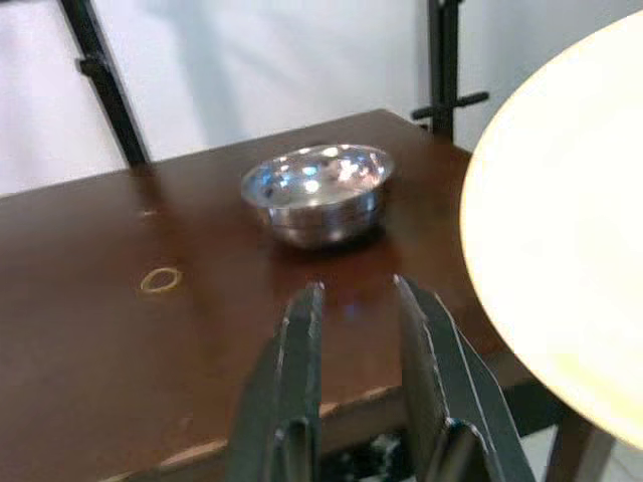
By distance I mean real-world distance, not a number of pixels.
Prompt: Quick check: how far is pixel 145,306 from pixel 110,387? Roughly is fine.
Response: Just about 10 centimeters.

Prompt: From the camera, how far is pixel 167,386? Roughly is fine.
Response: Pixel 167,386 sits about 30 centimeters away.

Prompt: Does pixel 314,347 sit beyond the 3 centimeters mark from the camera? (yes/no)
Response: Yes

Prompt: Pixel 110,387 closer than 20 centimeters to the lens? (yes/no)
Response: No

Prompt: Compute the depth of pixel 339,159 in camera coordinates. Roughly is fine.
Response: Around 48 centimeters.

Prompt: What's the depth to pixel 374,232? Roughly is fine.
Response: That's 43 centimeters.

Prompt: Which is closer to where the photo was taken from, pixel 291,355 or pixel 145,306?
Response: Pixel 291,355, by the look of it.

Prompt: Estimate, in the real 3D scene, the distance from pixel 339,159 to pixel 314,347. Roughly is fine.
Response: Best guess: 42 centimeters.

